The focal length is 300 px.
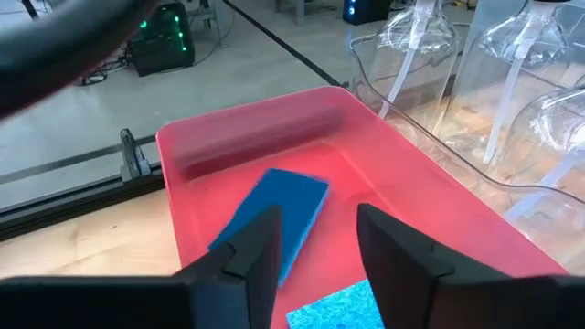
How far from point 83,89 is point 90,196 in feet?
8.318

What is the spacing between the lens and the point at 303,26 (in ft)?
10.624

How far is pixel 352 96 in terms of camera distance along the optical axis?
29.4 centimetres

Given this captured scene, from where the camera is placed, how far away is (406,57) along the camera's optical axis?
27.0 centimetres

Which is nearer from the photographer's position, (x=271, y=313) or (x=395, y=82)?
(x=271, y=313)

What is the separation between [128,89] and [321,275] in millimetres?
2507

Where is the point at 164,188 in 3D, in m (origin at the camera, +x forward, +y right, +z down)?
(0.291, -0.129, 0.021)

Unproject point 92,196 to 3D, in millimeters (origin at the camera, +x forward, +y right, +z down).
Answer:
(271, -186, 26)

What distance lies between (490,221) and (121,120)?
220.2 centimetres

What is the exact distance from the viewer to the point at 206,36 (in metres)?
3.023

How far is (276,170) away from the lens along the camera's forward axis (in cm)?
29.3

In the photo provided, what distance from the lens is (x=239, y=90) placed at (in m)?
2.221

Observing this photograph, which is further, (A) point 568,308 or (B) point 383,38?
(B) point 383,38

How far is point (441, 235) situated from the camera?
228mm

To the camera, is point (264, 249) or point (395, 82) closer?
point (264, 249)

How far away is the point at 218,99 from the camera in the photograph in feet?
6.999

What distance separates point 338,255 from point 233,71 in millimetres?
2440

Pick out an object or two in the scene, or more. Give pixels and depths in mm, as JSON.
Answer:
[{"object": "red bin", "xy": [228, 137], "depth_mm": 306}]
